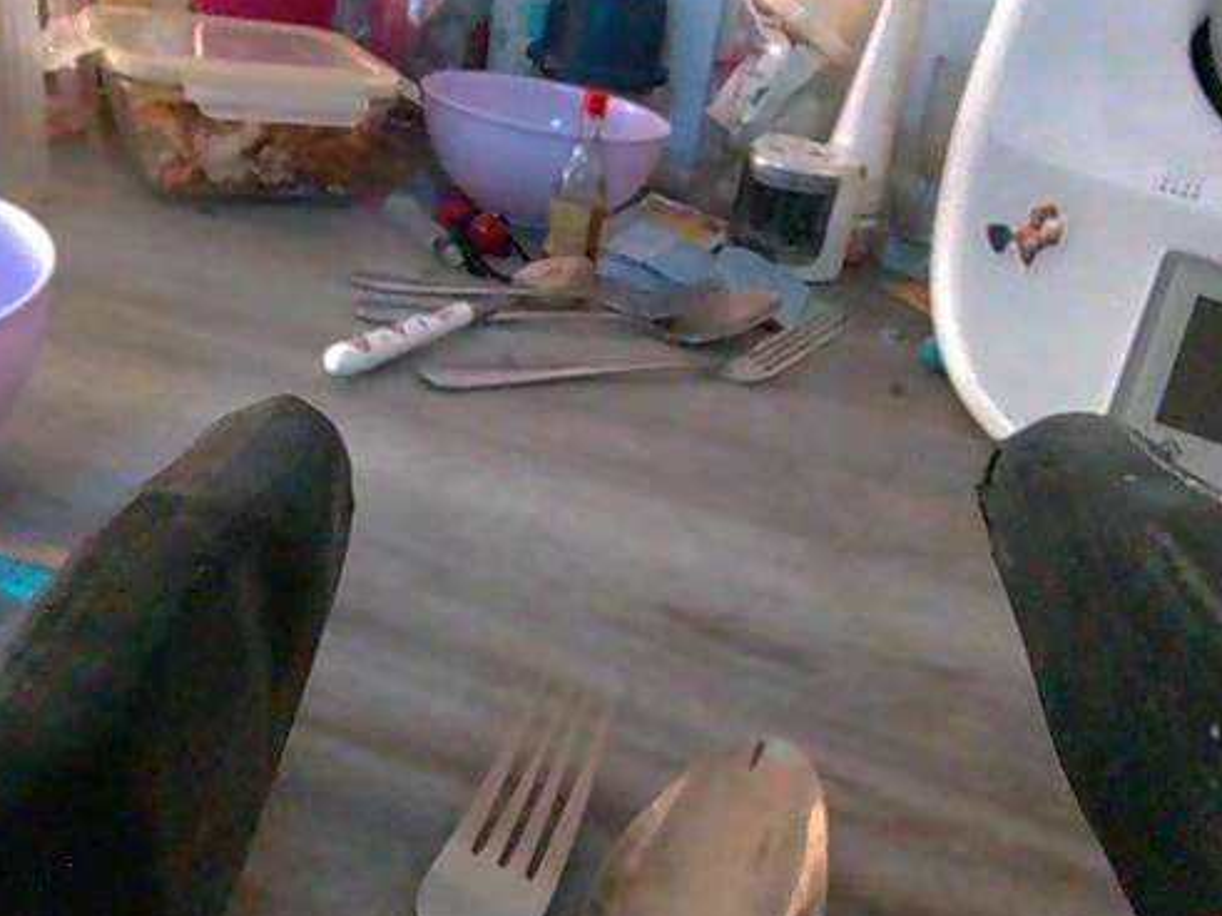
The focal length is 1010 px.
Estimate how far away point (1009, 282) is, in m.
0.362
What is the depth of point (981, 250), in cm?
36.8
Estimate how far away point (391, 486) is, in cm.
30.1
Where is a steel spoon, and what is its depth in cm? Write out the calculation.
Position in the image: (713, 912)
Endpoints: (596, 872), (827, 872)
Span in the image = 827 - 596 = 231 px
Physical span ~ 4.5 cm
Distance = focal length * physical span / span in the image = 1010 * 4.5 / 231 = 19.7 cm
